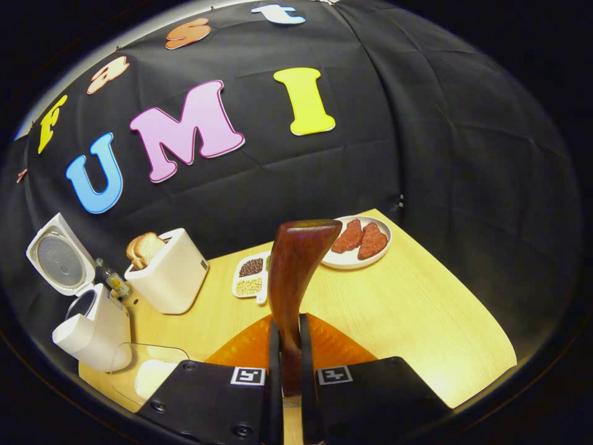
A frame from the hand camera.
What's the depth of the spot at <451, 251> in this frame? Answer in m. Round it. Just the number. 0.59
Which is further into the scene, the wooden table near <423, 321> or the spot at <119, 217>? spot at <119, 217>
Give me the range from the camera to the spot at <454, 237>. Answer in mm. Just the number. 567
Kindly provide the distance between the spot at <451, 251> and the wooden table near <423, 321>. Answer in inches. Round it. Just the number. 22
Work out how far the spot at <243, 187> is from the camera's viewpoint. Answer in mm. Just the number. 631
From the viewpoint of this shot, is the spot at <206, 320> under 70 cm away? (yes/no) Yes.
